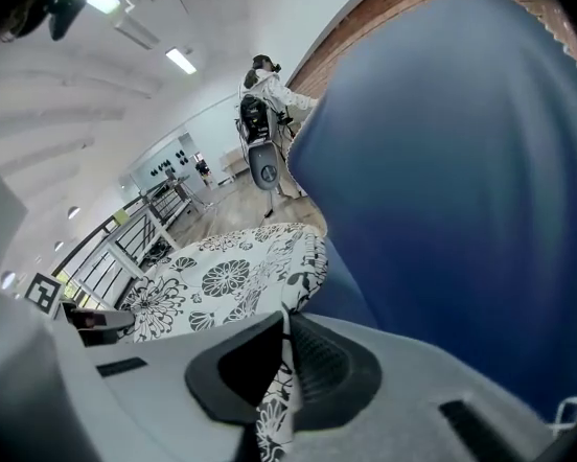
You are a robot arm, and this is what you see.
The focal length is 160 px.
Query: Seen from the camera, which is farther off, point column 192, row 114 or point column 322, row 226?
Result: point column 192, row 114
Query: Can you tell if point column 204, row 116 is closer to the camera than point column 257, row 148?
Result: no
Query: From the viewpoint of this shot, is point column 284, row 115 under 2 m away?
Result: yes
